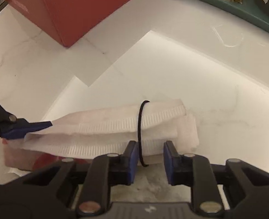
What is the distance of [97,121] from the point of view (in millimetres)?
180

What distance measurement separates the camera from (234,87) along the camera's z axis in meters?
0.231

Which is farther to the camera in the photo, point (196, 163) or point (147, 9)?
point (147, 9)

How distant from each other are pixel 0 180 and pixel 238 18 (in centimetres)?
42.0

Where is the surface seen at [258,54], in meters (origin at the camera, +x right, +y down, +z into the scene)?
(0.178, -0.078, 0.248)

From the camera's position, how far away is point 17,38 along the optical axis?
29.6 centimetres

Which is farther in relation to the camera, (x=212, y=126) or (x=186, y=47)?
(x=186, y=47)

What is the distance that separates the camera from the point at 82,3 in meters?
0.235

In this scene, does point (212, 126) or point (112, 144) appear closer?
point (112, 144)

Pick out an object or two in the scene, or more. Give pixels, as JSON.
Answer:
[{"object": "band", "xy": [139, 130]}]

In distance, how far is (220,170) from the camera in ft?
0.298

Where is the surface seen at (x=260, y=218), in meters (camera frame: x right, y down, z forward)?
(0.037, 0.034, 0.047)

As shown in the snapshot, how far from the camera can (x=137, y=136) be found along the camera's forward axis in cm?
16.1

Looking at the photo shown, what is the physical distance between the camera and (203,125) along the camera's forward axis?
8.48 inches

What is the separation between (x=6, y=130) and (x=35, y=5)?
16.7cm

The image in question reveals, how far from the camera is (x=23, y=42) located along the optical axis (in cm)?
29.0

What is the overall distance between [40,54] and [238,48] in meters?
0.290

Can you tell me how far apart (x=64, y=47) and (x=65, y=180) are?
24.0 cm
